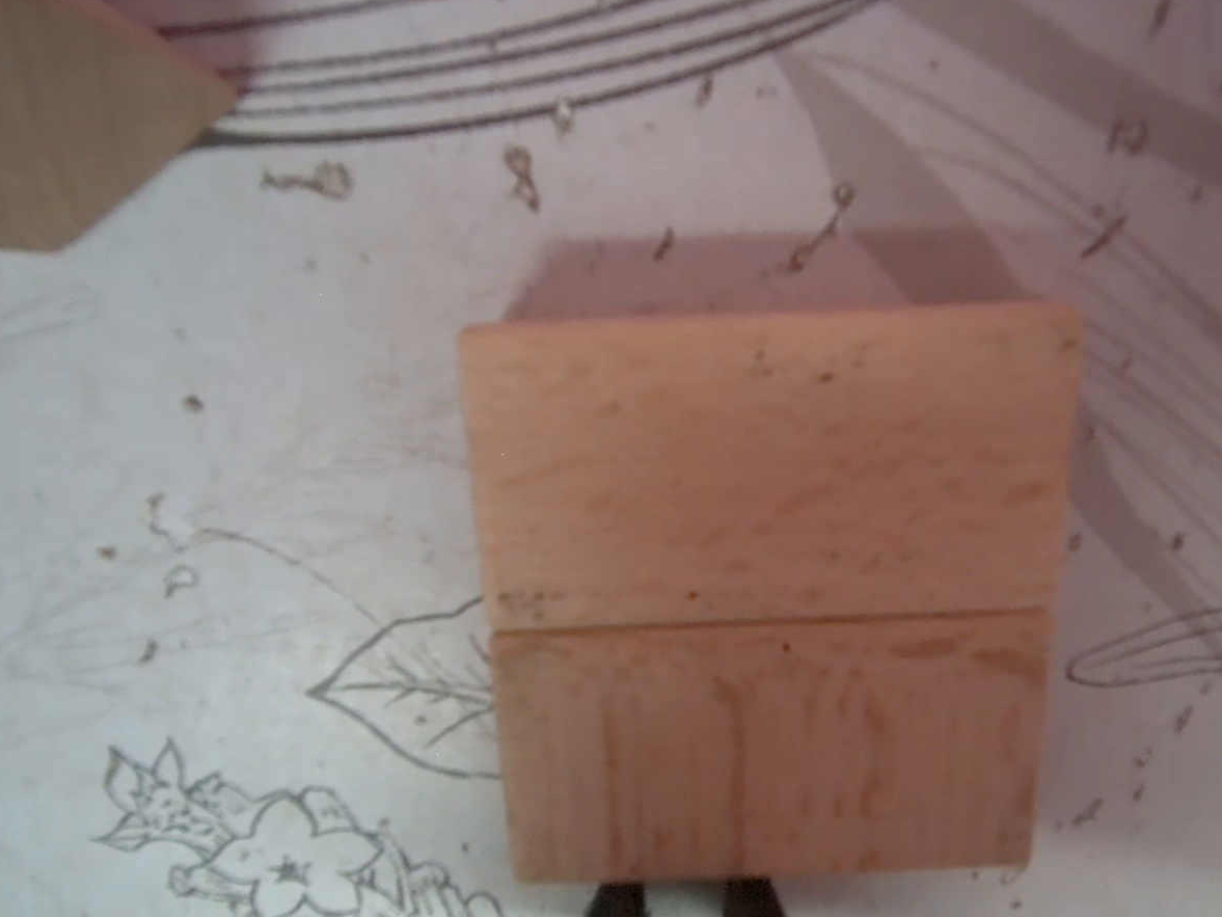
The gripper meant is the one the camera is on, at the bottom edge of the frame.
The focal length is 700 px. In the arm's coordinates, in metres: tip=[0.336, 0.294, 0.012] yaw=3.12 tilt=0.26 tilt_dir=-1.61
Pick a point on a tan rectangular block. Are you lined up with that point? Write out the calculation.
Tan rectangular block: pixel (752, 750)
Spot straight below the gripper: (691, 884)
Gap right in the image ≈ 0.006 m
Gap up in the image ≈ 0.028 m
Image right, in the arm's axes = (cos(yaw), sin(yaw)) = (cos(3.12), sin(3.12)) = (-1.000, 0.022)
Image up, in the arm's axes = (-sin(yaw), cos(yaw)) = (-0.022, -1.000)
Move = gap right × image right + gap up × image up = 0.006 × (-1.000, 0.022) + 0.028 × (-0.022, -1.000) = (-0.007, -0.028) m
New position = tip + move = (0.336, 0.294) + (-0.007, -0.028) = (0.329, 0.266) m
Length of the move = √((-0.007)² + (-0.028)²) = 0.029 m
Lined up (within 0.02 m)? 0.029 ≥ 0.02, so no
